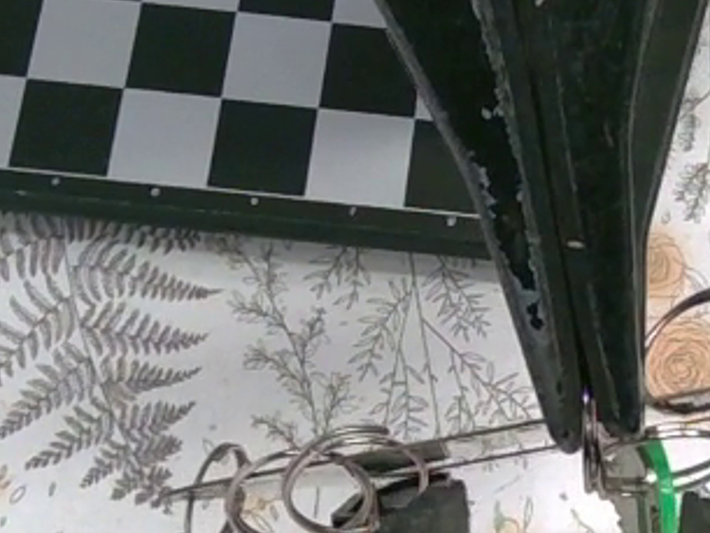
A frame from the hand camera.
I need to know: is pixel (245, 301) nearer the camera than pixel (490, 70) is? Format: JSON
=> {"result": false}
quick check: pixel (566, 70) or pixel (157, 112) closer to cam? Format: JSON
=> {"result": "pixel (566, 70)"}
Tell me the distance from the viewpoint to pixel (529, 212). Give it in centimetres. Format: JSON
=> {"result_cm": 11.7}
